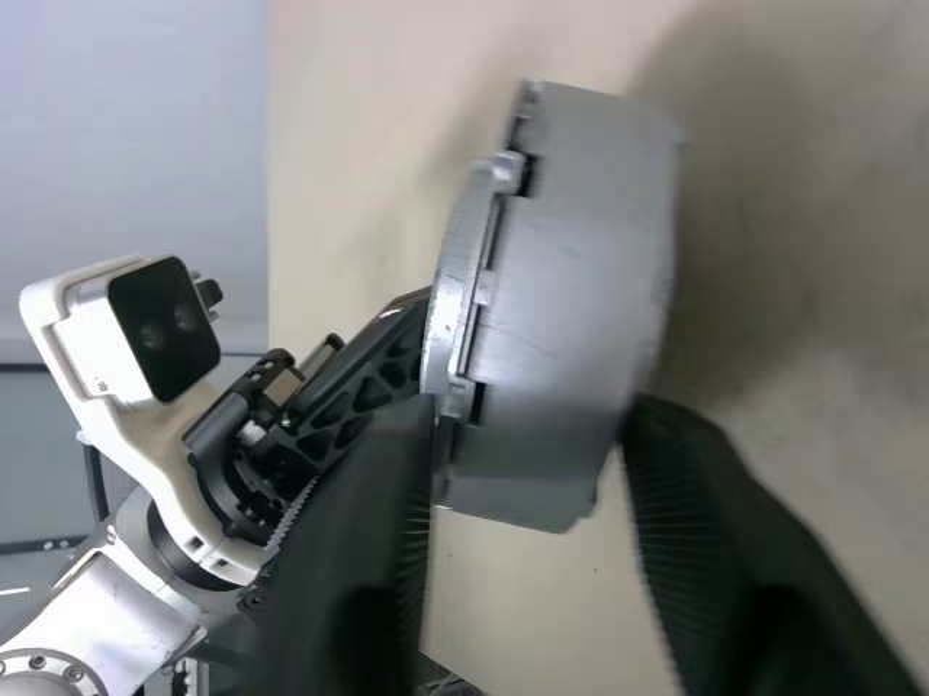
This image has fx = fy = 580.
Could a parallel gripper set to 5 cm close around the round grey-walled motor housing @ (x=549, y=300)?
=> Yes.
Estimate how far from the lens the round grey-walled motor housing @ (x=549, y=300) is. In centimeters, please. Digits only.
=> 8.4
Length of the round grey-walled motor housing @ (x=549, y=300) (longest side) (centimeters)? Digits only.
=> 7.5
